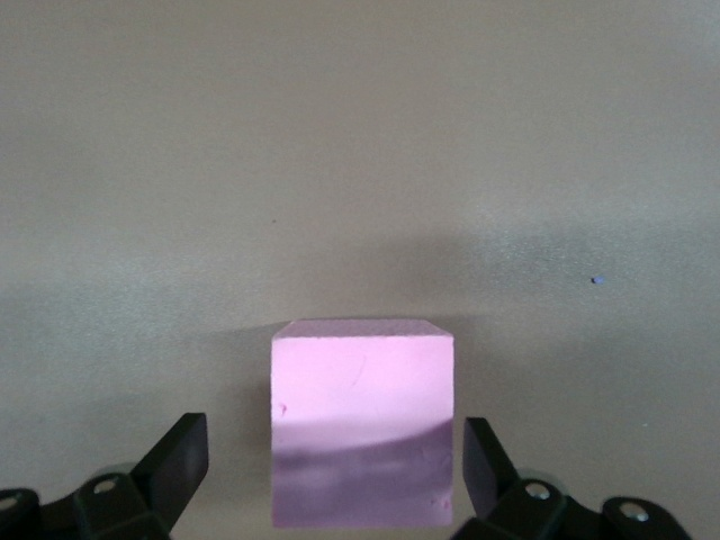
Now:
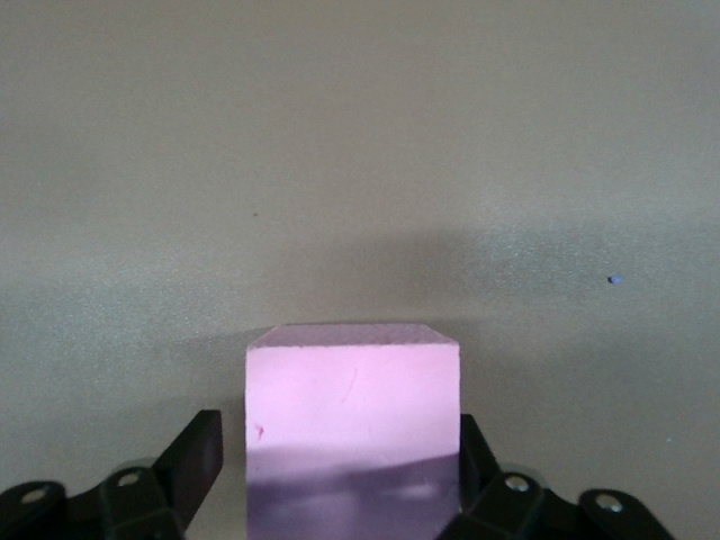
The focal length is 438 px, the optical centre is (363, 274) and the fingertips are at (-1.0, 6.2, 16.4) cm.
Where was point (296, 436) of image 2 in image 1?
[314, 413]
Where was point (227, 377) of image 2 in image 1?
[249, 365]
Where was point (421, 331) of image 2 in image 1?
[421, 325]
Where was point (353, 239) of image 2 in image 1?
[361, 242]
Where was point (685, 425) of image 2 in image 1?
[660, 412]
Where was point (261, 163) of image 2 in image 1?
[277, 173]
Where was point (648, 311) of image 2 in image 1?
[627, 308]
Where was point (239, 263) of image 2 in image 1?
[259, 265]
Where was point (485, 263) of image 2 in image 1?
[480, 265]
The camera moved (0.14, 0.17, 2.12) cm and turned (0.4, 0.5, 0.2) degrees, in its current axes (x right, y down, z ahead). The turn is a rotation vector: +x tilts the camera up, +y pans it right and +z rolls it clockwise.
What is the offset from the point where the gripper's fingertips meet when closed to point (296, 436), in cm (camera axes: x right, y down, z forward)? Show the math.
Match in image 1: (314, 413)
Lens distortion: small
With the camera's turn undone = (314, 413) rotated by (-0.4, -0.5, -0.2) degrees = (311, 417)
Shift in y = 417 - 436 = -19 px
Pixels from centre = 417 - 274 = 143 px
Depth = (focal length * move down - pixels from centre * move ahead) / shift = (438 * 0.17 - 143 * 2.12) / (-19) = (74.46 - 303.16) / (-19) = -228.7 / (-19) = 12.0 cm
Right of the camera = (x - centre x) * depth / focal length = (296 - 363) * 12.0 / 438 = -1.8 cm
Down from the camera = (y - centre y) * depth / focal length = (436 - 274) * 12.0 / 438 = 4.4 cm
Offset = (right, down, depth) - fingertips = (-1.8, 4.4, 12.0) - (-1.0, 6.2, 16.4) = (-0.8, -1.8, -4.4) cm
Between the fingers? no
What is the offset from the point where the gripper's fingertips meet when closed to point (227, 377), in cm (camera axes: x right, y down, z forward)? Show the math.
Match in image 1: (249, 365)
Lens distortion: small
With the camera's turn undone = (249, 365) rotated by (-0.4, -0.5, -0.2) degrees = (245, 369)
Shift in x = 245 - 227 = 18 px
Pixels from centre = 245 - 363 = -118 px
Depth = (focal length * move right - pixels from centre * move ahead) / shift = (438 * 0.14 - (-118) * 2.12) / 18 = (61.32 - (-250.16)) / 18 = 311.48 / 18 = 17.3 cm
Right of the camera = (x - centre x) * depth / focal length = (227 - 363) * 17.3 / 438 = -5.4 cm
Down from the camera = (y - centre y) * depth / focal length = (377 - 274) * 17.3 / 438 = 4.1 cm
Offset = (right, down, depth) - fingertips = (-5.4, 4.1, 17.3) - (-1.0, 6.2, 16.4) = (-4.4, -2.1, 0.9) cm
Between the fingers? no
